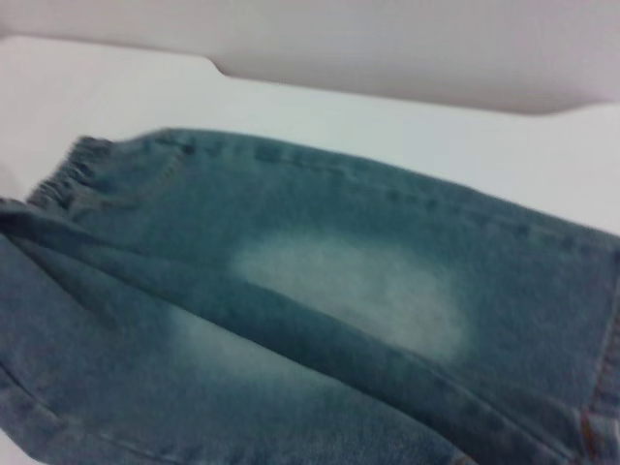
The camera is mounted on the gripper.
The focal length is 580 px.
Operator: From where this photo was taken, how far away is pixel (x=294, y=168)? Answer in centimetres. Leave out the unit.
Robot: 50.5
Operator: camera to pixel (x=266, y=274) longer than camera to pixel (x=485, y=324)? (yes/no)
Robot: Yes
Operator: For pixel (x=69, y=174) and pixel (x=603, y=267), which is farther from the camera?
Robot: pixel (x=69, y=174)
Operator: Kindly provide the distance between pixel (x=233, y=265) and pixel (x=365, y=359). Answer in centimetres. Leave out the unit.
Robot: 13.8
